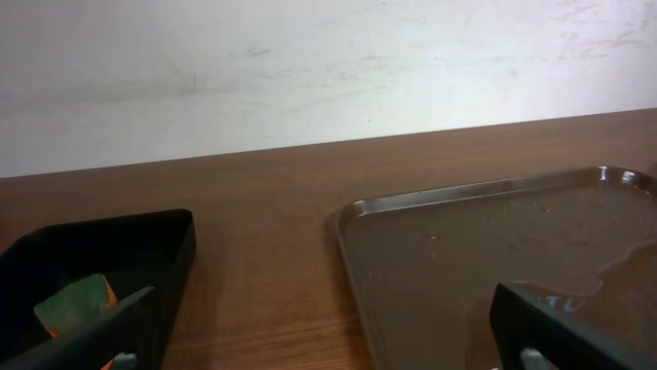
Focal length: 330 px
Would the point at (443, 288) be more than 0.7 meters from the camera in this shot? Nope
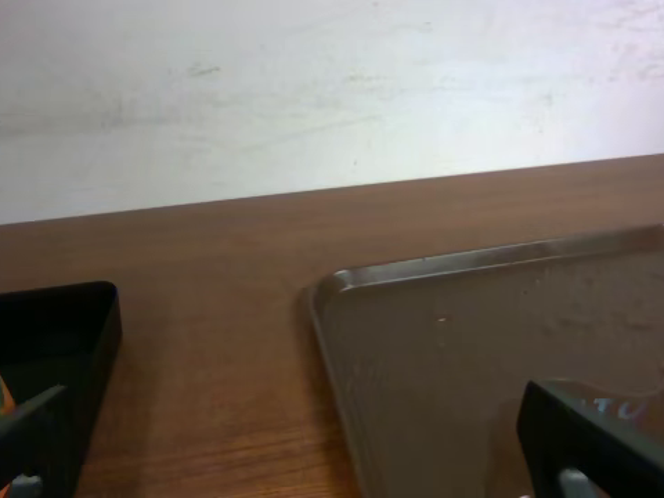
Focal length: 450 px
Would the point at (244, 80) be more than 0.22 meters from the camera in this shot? Yep
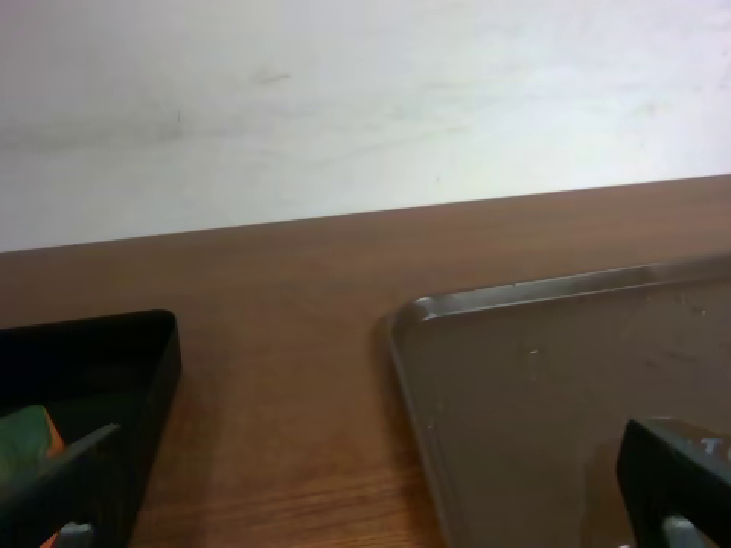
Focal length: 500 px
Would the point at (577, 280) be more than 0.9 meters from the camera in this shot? Nope
